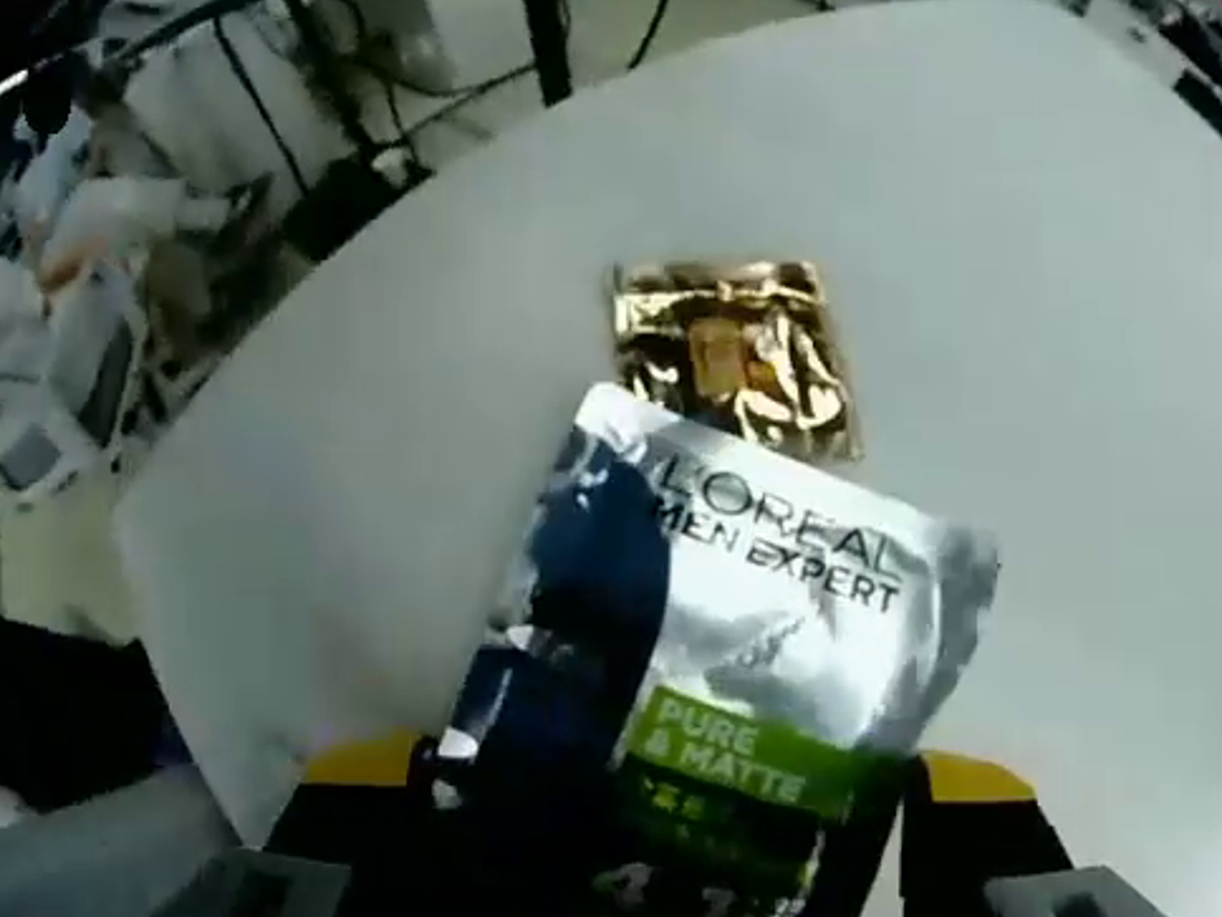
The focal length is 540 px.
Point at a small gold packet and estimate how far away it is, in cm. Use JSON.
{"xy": [725, 344], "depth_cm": 14.7}
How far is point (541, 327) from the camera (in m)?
0.15
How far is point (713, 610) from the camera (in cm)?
12.5
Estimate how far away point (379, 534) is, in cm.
13.2
